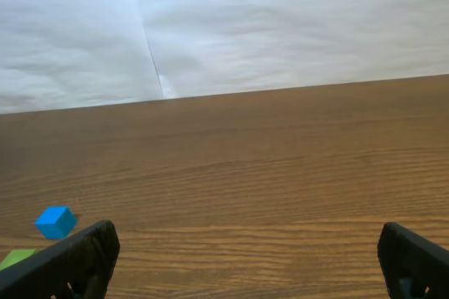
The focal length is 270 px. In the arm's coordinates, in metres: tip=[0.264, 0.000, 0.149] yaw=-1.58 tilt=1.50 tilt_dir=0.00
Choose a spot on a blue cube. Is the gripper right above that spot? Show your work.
Blue cube: at (55, 222)
Where the gripper would land: below the picture
Gap right in the picture ≈ -0.240 m
Gap up in the picture ≈ 0.147 m
Picture right, in the arm's axes = (cos(yaw), sin(yaw)) = (cos(-1.58), sin(-1.58)) = (-0.009, -1.000)
Picture up, in the arm's axes = (-sin(yaw), cos(yaw)) = (1.000, -0.009)
Move = gap right · picture right + gap up · picture up = -0.240 · (-0.009, -1.000) + 0.147 · (1.000, -0.009) = (0.149, 0.239) m
Goal = tip + move = (0.264, 0.000) + (0.149, 0.239) = (0.413, 0.239) m
Distance to move = √(0.149² + 0.239²) = 0.282 m
Lined up (within 0.02 m)? 0.282 ≥ 0.02, so no
